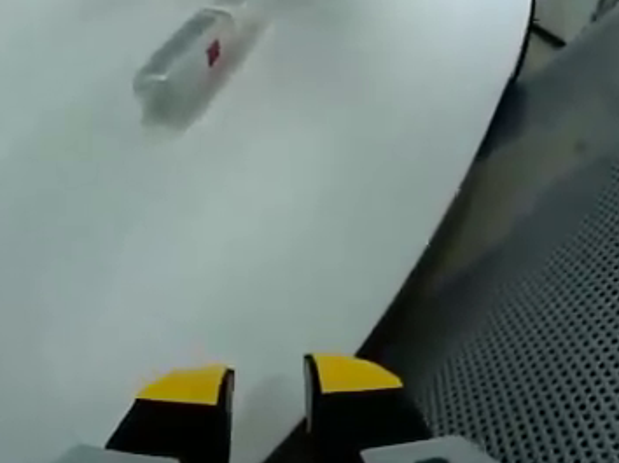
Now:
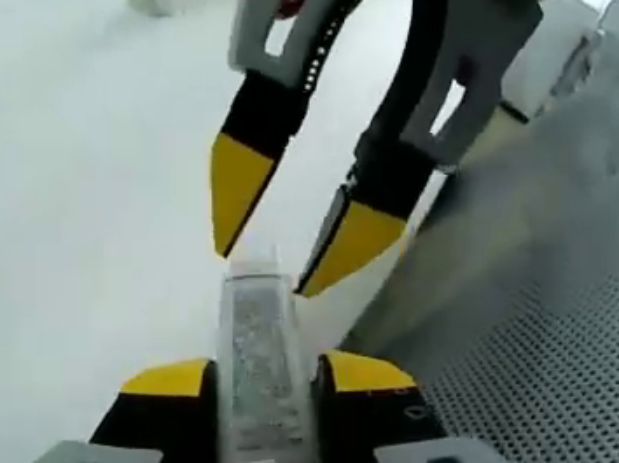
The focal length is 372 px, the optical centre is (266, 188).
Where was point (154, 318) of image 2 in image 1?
[198, 272]
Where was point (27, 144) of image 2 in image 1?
[52, 108]
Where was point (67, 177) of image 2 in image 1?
[96, 134]
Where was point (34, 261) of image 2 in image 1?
[67, 225]
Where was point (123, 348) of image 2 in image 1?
[165, 308]
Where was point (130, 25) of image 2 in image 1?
out of view
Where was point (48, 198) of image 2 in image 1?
[77, 158]
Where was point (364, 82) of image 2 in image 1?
[403, 7]
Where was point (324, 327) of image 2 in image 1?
[384, 268]
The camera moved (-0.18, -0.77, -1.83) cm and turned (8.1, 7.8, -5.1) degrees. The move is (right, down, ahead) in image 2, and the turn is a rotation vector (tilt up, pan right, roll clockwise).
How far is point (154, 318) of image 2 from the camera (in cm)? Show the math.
In image 1: (198, 272)
Lens distortion: too large to triangulate
Depth by eye ≈ 17.2 cm
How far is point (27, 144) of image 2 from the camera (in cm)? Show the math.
In image 1: (52, 108)
Lens distortion: too large to triangulate
Depth by eye ≈ 23.2 cm
